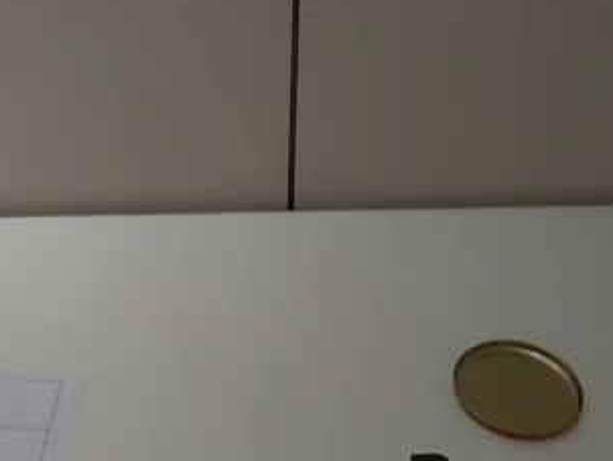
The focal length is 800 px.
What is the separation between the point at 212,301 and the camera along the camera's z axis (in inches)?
17.57

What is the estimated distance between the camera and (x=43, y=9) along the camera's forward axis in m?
0.421

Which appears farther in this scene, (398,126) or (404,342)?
(398,126)

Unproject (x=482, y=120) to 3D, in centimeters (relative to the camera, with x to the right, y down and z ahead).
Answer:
(10.0, -6.3, 48.2)

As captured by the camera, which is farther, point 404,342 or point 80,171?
point 80,171

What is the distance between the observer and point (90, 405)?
39.1 centimetres

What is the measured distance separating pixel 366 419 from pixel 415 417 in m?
0.024

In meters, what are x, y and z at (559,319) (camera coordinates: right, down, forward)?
(0.136, 0.049, 0.450)

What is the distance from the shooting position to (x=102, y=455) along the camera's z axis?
0.371 m

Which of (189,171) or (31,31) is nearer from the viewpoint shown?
(31,31)

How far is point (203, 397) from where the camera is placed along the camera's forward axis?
1.308ft

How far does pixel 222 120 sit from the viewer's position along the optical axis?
0.471m

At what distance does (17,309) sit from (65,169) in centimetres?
9.8

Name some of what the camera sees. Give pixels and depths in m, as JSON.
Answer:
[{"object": "brass-coloured disc", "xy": [518, 386], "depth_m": 0.411}]

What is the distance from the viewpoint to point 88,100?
0.457m

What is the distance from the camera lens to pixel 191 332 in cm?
42.9

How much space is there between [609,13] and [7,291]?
0.361 metres

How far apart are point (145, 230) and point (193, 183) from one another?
0.138 feet
